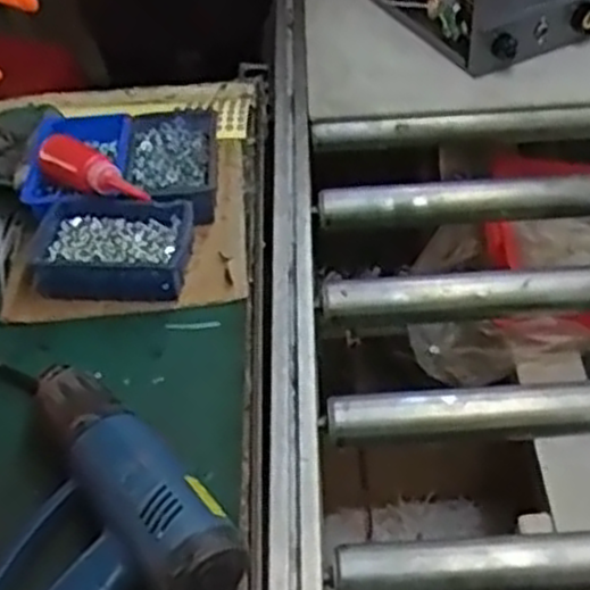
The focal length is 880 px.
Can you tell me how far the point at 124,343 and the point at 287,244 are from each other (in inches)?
8.46

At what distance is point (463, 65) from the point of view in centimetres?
118.2

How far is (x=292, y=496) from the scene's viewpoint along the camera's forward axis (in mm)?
714

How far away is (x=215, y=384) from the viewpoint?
78.3 centimetres

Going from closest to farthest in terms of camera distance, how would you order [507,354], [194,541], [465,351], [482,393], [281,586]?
[194,541] → [281,586] → [482,393] → [507,354] → [465,351]

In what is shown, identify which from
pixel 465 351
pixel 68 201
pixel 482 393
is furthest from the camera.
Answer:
pixel 465 351

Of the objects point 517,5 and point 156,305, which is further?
point 517,5

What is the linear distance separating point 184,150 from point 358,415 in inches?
15.05

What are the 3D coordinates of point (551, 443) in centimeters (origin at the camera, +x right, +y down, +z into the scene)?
(28.8, 16.7, 97.4)

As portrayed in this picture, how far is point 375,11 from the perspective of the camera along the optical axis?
125.7 cm

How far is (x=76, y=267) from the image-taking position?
858 millimetres

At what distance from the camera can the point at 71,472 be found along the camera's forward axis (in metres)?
0.671

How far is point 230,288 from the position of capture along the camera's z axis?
2.804 ft

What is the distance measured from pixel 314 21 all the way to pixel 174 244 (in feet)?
1.903

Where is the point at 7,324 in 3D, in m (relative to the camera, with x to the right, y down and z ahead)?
(-0.276, 0.028, 0.857)

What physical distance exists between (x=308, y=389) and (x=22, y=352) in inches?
10.58

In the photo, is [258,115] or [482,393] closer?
[482,393]

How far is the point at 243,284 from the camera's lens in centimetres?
86.3

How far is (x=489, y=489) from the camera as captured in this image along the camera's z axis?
1.434 m

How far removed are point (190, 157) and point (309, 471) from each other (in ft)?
1.331

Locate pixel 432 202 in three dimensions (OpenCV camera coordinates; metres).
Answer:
(0.158, -0.105, 1.005)

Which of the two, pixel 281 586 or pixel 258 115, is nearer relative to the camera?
pixel 281 586

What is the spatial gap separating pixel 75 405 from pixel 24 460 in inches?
3.03
